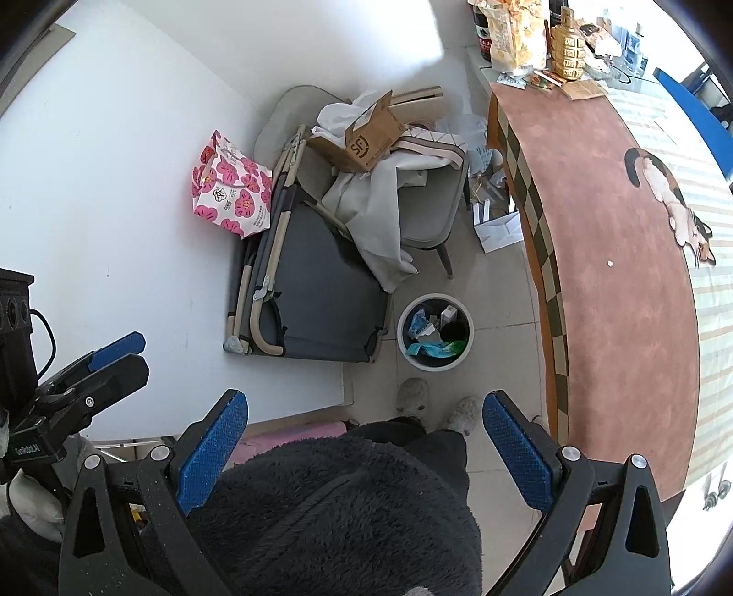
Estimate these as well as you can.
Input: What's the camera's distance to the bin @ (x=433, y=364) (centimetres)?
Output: About 88.3 cm
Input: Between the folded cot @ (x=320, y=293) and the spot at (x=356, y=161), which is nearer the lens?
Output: The spot at (x=356, y=161)
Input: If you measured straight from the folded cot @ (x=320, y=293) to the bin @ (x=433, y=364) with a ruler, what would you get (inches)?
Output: About 16.4 in
